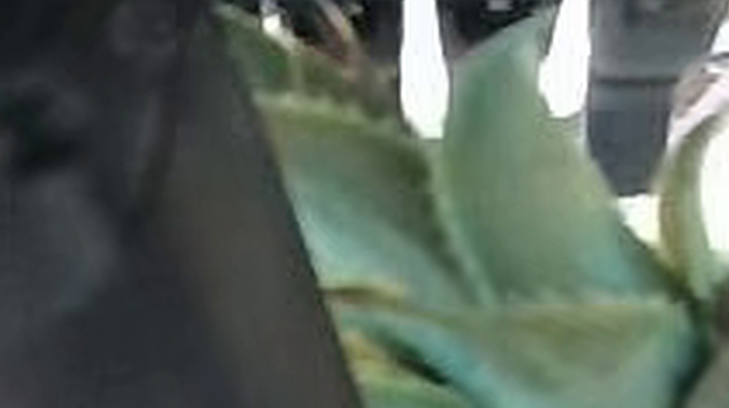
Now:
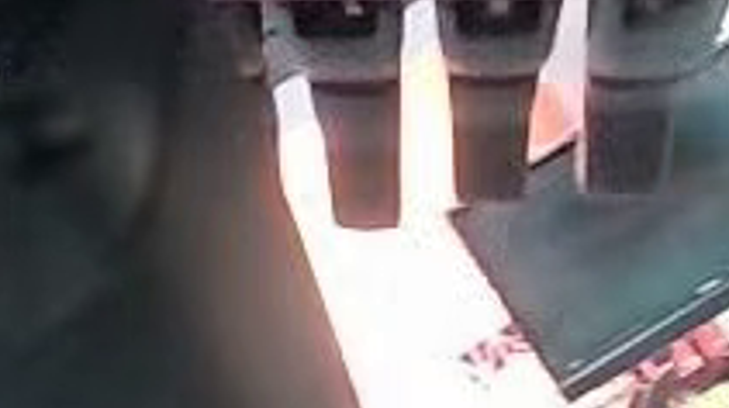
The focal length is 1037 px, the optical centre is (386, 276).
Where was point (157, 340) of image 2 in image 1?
on the gripper
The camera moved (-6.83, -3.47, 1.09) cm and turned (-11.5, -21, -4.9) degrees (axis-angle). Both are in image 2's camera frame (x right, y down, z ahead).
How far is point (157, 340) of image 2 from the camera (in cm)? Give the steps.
In image 1: it moves with the camera, so can't triangulate
Depth ≈ 6.4 cm
